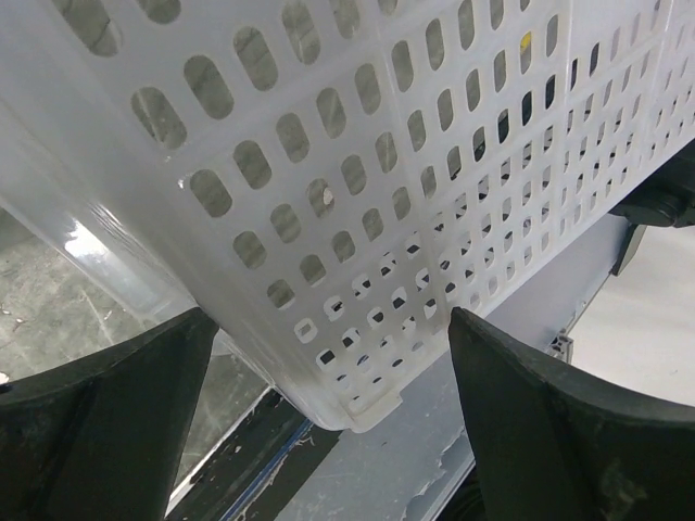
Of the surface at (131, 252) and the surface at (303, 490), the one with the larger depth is the surface at (303, 490).
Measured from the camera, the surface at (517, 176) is 15 cm away.
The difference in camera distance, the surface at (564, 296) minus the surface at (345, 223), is 53 cm.
